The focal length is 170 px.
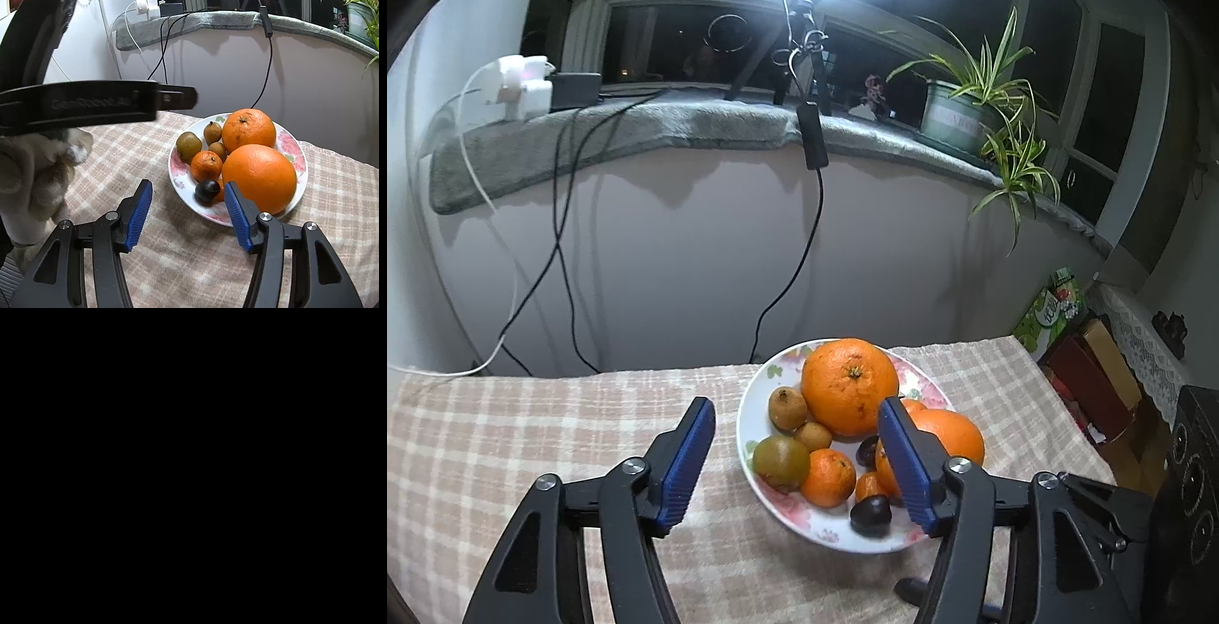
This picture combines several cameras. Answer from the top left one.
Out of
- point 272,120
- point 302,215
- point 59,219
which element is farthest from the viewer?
point 272,120

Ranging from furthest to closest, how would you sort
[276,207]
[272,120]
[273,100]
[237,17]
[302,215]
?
[272,120] > [273,100] > [237,17] > [302,215] > [276,207]

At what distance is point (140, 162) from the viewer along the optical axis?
0.250 m

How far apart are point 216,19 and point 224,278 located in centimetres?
42.5

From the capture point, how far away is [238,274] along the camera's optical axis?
0.426ft

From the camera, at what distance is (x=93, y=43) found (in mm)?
370

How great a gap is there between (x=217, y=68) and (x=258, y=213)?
369mm

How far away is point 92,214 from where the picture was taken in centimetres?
19.1

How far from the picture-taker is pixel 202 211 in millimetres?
153

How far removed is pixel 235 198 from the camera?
0.316 ft

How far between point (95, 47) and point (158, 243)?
0.556 m

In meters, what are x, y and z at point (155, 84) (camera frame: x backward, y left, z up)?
(-0.067, 0.015, 0.030)

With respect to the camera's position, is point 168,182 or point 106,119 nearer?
point 106,119

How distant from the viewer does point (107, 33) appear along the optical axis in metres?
0.394

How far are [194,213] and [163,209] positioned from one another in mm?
38

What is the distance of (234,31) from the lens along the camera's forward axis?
0.893 ft

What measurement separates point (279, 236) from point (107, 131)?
345mm

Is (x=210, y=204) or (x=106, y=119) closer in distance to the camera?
(x=106, y=119)

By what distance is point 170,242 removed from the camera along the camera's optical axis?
0.540 ft

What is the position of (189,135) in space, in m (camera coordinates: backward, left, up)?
(-0.201, 0.000, 0.022)

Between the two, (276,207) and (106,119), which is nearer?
(106,119)

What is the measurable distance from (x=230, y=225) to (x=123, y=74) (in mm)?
576

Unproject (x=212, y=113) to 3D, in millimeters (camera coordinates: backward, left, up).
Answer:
(-467, -68, 118)
